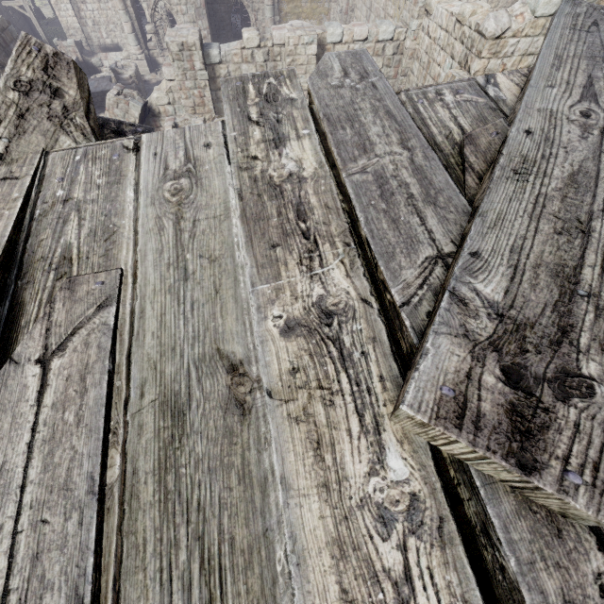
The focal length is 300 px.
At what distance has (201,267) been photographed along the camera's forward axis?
5.02ft

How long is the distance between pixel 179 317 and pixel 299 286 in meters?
0.58

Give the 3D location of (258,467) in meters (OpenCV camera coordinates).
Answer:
(-0.16, 0.61, 1.12)

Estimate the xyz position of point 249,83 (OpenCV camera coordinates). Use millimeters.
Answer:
(-376, -1570, 2170)

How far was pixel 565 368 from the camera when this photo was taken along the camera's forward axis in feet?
3.15

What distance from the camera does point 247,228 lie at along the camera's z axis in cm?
162

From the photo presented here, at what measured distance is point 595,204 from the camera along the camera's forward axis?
52.1 inches

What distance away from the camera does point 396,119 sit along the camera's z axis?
191 cm

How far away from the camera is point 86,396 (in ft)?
4.03

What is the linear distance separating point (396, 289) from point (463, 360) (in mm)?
408

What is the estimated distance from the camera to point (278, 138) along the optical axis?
6.29 ft

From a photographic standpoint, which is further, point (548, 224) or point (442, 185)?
point (442, 185)

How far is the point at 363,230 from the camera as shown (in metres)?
1.46

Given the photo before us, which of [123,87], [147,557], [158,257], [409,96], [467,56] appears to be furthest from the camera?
[123,87]

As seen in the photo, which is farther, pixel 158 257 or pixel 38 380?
pixel 158 257

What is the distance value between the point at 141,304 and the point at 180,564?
3.41 feet

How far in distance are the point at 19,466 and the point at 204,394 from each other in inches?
27.9

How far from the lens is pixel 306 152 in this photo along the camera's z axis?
1.83m

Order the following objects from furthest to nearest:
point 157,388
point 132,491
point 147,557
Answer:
1. point 157,388
2. point 132,491
3. point 147,557

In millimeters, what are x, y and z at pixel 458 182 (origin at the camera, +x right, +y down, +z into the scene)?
(882, -674, 1706)

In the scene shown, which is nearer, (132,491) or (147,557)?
(147,557)

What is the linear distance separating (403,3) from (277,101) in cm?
1712

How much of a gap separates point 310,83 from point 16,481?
2.70 m
